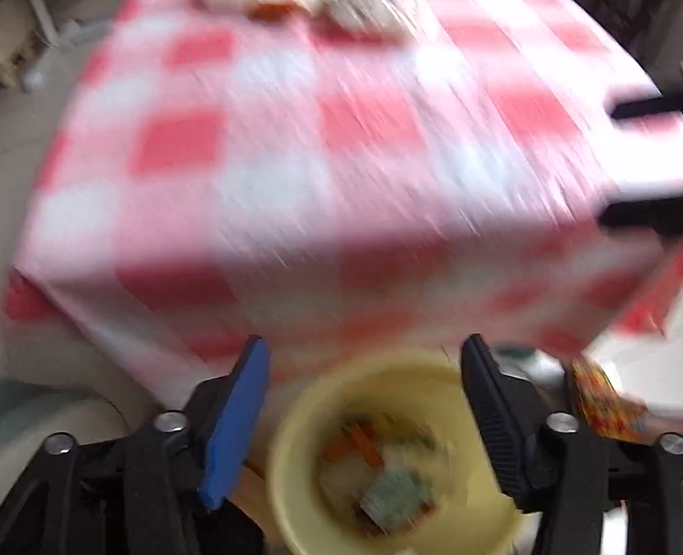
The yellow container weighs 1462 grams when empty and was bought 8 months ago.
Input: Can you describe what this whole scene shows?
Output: A gripper with black fingers, one of them with a blue pad, is held in front of a table draped with a checkered cloth. Below the table edge is a round, pale yellow container with some mixed items or scraps inside. The picture is blurry, and a few indistinct objects sit at the far end of the table.
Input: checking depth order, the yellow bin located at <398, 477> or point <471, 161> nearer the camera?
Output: point <471, 161>
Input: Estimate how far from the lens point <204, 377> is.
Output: 13.6 inches
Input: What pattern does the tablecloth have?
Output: Red and white checks
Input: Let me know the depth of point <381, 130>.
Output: 8.7 inches
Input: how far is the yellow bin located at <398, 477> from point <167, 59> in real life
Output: 19.4 inches
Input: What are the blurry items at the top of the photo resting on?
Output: A table covered with a cloth
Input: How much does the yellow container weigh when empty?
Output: 1462 grams
